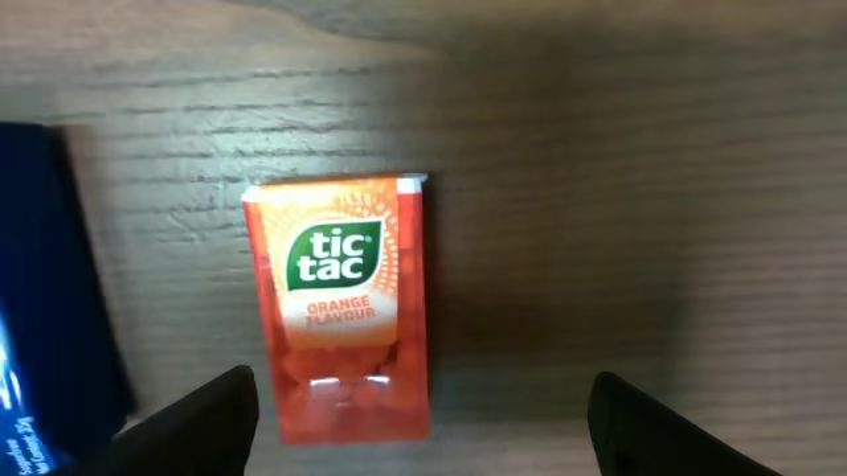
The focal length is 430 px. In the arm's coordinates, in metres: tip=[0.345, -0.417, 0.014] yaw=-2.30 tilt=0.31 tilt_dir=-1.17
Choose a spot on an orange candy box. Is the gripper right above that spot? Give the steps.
Orange candy box: pixel (344, 304)
Spot straight below the gripper: (413, 381)
Error right in the image ≈ -0.016 m
Error up in the image ≈ 0.021 m
Image right, in the arm's axes = (cos(yaw), sin(yaw)) = (cos(-2.30), sin(-2.30)) = (-0.666, -0.746)
Image up, in the arm's axes = (-sin(yaw), cos(yaw)) = (0.746, -0.666)
Move = error right × image right + error up × image up = -0.016 × (-0.666, -0.746) + 0.021 × (0.746, -0.666) = (0.026, -0.002) m
Goal = tip + move = (0.345, -0.417) + (0.026, -0.002) = (0.371, -0.419) m
Length of the move = √(0.026² + (-0.002)²) = 0.026 m
Lined up (within 0.02 m)? 0.026 ≥ 0.02, so no
